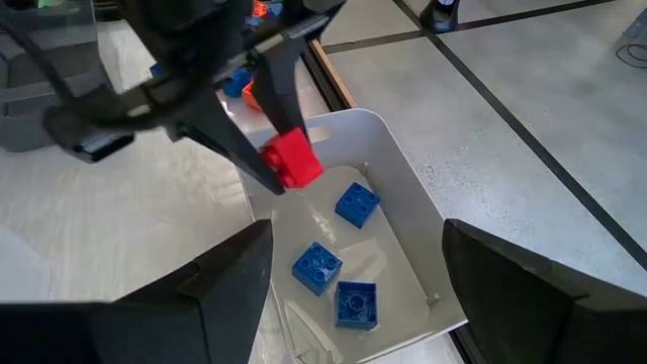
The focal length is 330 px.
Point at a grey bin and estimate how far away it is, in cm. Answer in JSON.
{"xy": [41, 23], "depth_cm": 43.1}
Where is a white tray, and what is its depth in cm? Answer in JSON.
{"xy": [389, 253], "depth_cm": 31.0}
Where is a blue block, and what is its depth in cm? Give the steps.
Pixel: (317, 266)
Edges: (303, 284), (330, 252)
Apparent span = √((330 − 303)² + (284 − 252)²) = 42 px
Real span ≈ 3.5 cm
Distance = focal length × real span / apparent span = 330 × 3.5 / 42 = 27.5 cm
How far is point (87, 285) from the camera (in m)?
0.279
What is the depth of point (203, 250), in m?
0.304
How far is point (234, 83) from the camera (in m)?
0.401
